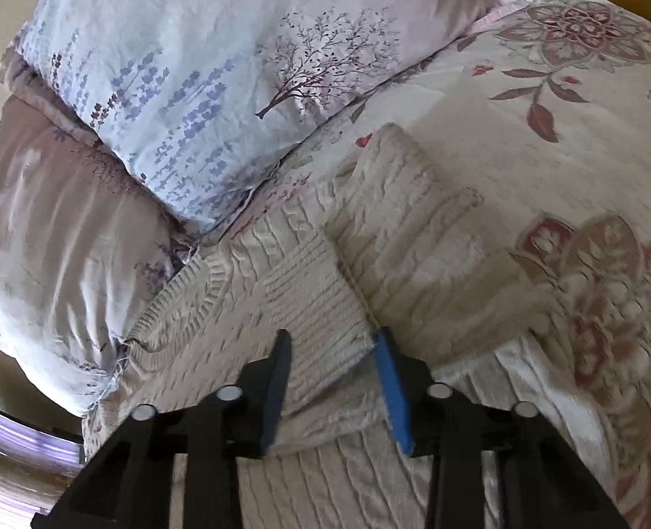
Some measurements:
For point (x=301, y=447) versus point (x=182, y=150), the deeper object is point (x=182, y=150).
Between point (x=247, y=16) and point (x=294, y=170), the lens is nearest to point (x=247, y=16).
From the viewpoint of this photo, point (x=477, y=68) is 17.5 cm away.
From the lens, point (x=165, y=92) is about 18.3 cm away.
